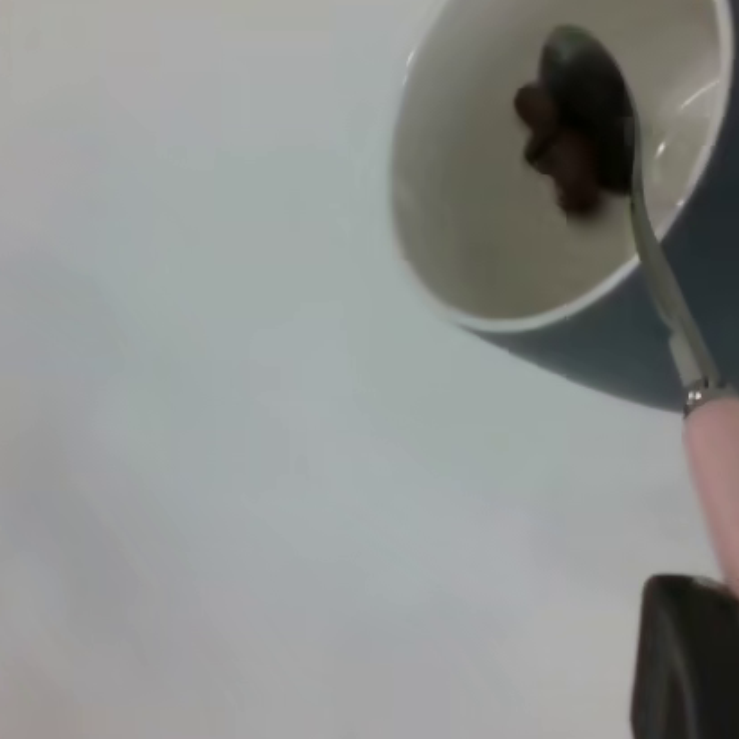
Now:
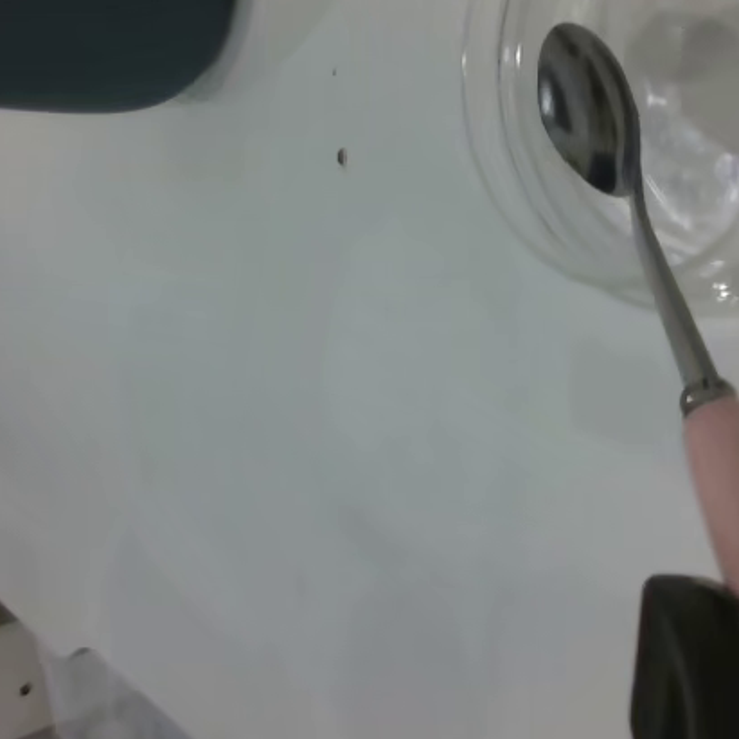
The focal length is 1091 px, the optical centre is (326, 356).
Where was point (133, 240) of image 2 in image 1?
[475, 501]
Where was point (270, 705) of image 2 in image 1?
out of view
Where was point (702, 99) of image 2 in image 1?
out of view
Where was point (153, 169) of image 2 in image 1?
[566, 443]
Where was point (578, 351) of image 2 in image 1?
out of view
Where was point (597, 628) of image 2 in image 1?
out of view
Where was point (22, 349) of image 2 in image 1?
[183, 510]
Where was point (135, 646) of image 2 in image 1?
out of view
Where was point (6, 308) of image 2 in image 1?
[179, 450]
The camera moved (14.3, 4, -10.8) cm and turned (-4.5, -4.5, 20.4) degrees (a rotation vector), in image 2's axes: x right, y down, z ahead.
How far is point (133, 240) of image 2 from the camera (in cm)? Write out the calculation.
Match in image 1: (475, 501)
Lens distortion: small
Without the rotation = (475, 501) rotated by (4.5, 4.5, -20.4) degrees = (587, 341)
Disparity in x = 587 − 133 = 454 px
Pixels from centre = 587 − 326 = 261 px
Depth = (focal length × move right − pixels from centre × move ahead) ÷ disparity = (1091 × 14.3 − 261 × (-10.8)) ÷ 454 = (15601.3 − (-2818.8)) ÷ 454 = 18420.1 ÷ 454 = 40.6 cm
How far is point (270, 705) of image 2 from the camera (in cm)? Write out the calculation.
Match in image 1: out of view, so can't triangulate
Depth by eye ≈ 39.3 cm
